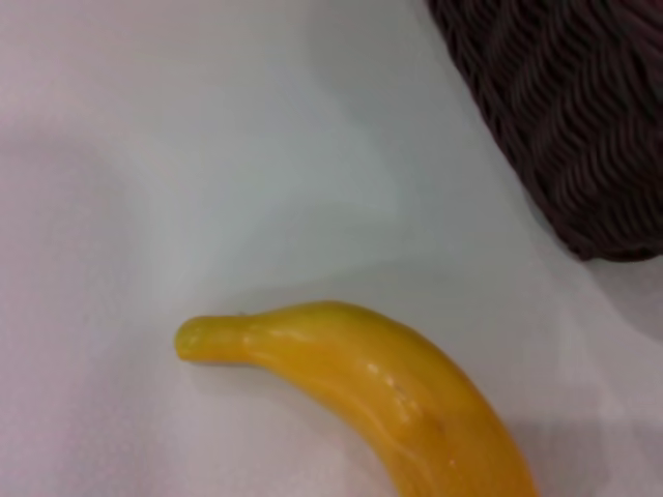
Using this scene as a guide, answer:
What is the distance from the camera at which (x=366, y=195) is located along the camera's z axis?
254mm

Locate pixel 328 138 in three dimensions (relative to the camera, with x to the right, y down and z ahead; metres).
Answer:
(-0.004, -0.047, 0.261)

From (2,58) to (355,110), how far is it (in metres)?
0.15

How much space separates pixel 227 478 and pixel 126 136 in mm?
139

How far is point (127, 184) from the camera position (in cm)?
24.9

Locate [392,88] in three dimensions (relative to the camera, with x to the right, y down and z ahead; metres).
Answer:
(0.023, -0.070, 0.270)

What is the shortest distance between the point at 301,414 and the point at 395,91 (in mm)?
140

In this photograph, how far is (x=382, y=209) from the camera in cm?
25.3

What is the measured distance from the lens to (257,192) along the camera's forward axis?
25.1 centimetres

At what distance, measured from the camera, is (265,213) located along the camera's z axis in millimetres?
249

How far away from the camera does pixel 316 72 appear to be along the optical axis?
0.886 feet

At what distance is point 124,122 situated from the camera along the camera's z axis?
256 millimetres

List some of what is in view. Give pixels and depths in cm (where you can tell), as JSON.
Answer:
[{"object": "basket", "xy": [565, 114]}, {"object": "white table", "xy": [155, 155], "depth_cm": 25.3}, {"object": "banana", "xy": [383, 388]}]

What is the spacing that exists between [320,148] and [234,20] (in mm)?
71

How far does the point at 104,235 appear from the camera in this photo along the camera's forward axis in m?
0.24
